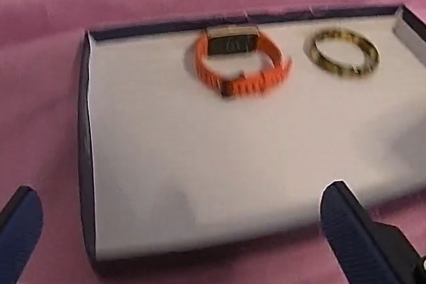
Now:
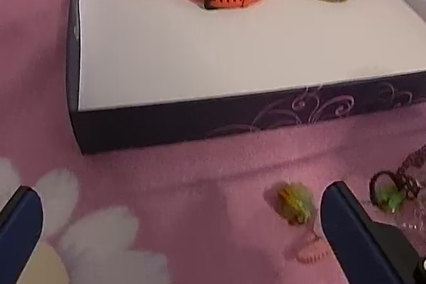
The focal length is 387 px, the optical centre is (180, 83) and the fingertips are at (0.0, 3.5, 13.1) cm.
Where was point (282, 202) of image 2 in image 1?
out of view
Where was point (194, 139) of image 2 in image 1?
[216, 263]
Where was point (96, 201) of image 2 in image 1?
out of view
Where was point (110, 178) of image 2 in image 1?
out of view
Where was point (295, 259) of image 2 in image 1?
out of view
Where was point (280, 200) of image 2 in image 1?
out of view
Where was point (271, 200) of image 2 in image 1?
out of view
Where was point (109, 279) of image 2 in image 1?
out of view
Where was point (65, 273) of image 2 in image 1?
out of view
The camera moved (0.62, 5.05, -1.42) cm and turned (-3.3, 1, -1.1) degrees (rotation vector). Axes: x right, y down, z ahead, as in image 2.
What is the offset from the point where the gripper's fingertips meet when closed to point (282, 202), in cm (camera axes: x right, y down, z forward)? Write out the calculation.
Same point in image 1: out of view, so can't triangulate
Depth ≈ 16.5 cm
Right of the camera ≈ 4.6 cm
Down from the camera ≈ 5.4 cm
Offset = (right, down, depth) - fingertips = (4.6, 5.4, 16.5) - (0.0, 3.5, 13.1) = (4.6, 1.9, 3.4) cm
If I closed now, would that point be between the fingertips? no
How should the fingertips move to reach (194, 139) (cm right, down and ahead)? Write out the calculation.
Same point in image 1: (216, 263)
Lens distortion: too large to triangulate
Depth ≈ 19.5 cm
Right of the camera = (x - centre x) × depth / focal length = (194 - 180) × 19.5 / 387 = 0.7 cm
Down from the camera = (y - centre y) × depth / focal length = (139 - 83) × 19.5 / 387 = 2.8 cm
Offset = (right, down, depth) - fingertips = (0.7, 2.8, 19.5) - (0.0, 3.5, 13.1) = (0.7, -0.7, 6.4) cm
If I closed now, would that point be between the fingertips? no
